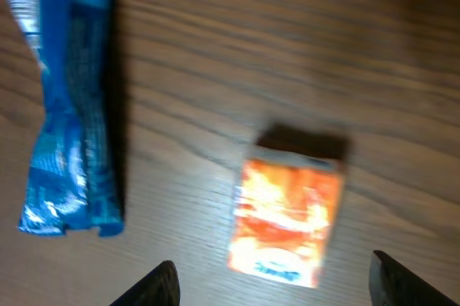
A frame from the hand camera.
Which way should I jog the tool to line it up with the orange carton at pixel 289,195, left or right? right
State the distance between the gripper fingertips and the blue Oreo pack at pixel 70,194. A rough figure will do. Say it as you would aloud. one hundred forty-eight millimetres
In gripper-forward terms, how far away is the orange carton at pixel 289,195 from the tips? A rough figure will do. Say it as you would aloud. sixty-eight millimetres
